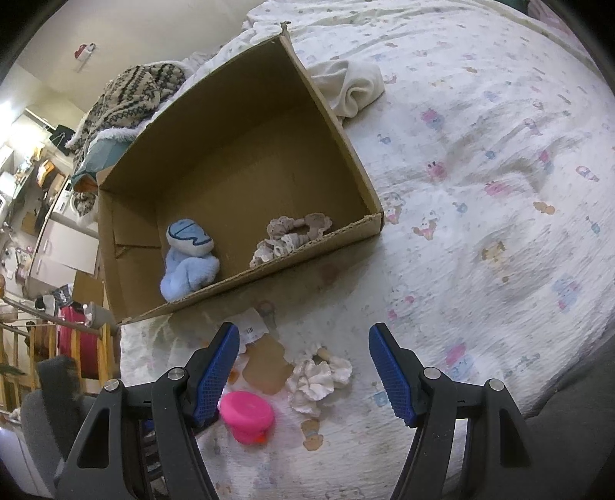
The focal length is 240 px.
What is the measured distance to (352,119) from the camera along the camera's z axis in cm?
24.6

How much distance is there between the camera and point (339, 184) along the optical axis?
21.4cm

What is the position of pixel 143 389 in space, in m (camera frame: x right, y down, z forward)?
(-0.061, 0.046, 0.065)

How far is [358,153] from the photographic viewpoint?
8.96 inches

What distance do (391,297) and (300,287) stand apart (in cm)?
8.0

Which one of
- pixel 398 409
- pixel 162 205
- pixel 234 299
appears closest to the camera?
pixel 398 409

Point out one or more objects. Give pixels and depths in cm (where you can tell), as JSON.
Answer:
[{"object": "cardboard box", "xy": [246, 277]}, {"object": "white label", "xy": [252, 327], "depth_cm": 20.7}, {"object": "blue plush toy", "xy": [188, 258], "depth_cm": 22.6}, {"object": "beige scrunchie", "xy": [292, 235], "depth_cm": 19.2}, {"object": "cream scrunchie", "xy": [319, 379], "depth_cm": 15.2}, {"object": "patterned blanket", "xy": [131, 92]}]

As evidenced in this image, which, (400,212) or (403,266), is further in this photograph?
(400,212)

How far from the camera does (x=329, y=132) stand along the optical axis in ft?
0.707

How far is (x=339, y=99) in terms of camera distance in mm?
222

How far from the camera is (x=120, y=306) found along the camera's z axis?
20.6cm

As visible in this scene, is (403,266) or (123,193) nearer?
(403,266)

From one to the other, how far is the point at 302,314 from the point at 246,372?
80 millimetres

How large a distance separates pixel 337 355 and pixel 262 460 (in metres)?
0.118

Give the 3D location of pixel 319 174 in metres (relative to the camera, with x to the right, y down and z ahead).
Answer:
(0.013, -0.091, 0.221)

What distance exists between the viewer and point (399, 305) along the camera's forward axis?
15.7 centimetres

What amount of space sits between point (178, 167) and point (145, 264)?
0.440 ft

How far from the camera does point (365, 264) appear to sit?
184 mm
